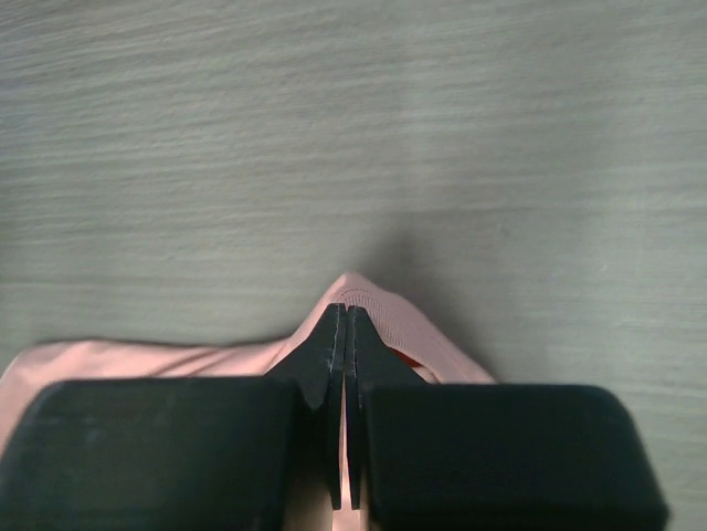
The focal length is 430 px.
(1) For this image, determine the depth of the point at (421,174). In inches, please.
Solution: Approx. 10.0 inches
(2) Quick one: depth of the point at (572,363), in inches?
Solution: Approx. 9.9 inches
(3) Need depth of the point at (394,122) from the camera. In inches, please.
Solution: Approx. 10.0 inches
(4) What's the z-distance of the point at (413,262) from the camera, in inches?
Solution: Approx. 10.5 inches
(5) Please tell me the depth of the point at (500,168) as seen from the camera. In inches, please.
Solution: Approx. 9.5 inches
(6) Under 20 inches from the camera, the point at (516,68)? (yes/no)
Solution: Yes
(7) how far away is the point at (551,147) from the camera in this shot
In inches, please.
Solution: Approx. 9.2 inches
